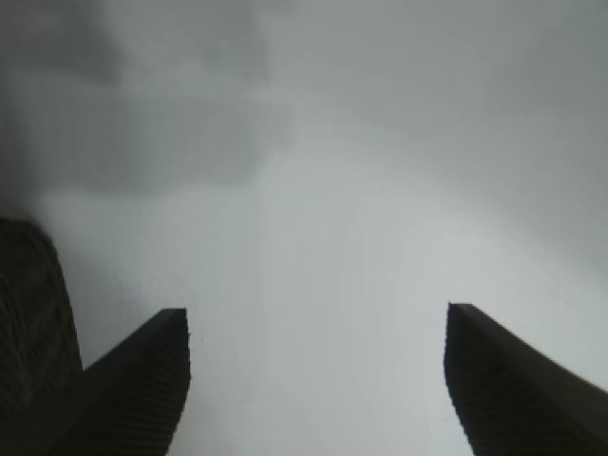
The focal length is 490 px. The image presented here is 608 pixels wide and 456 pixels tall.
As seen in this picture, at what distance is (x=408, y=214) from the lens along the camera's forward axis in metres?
0.298

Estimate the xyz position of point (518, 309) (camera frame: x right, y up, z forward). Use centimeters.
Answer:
(13.3, -5.8, 31.1)

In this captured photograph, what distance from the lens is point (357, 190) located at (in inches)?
11.56

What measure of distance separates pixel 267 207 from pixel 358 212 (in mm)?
55

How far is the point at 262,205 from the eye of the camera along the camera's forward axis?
293 millimetres

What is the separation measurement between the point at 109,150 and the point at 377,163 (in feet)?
0.517

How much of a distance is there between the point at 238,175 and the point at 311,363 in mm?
127

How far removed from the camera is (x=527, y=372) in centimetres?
8.5

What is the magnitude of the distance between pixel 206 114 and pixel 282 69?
0.168 ft

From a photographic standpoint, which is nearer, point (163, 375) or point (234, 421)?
point (163, 375)

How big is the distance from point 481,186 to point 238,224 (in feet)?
0.487

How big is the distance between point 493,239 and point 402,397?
0.117m

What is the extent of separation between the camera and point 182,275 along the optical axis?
298 millimetres

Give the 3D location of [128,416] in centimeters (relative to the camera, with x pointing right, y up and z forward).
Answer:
(-3.2, -3.5, 8.7)

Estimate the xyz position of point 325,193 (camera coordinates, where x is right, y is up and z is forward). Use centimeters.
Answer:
(1.1, 1.5, 29.3)

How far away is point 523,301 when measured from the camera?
31.0 cm

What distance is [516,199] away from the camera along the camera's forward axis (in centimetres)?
29.9

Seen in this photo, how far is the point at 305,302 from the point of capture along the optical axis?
30.3cm

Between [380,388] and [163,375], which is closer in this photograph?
[163,375]

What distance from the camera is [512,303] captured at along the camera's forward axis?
310 mm
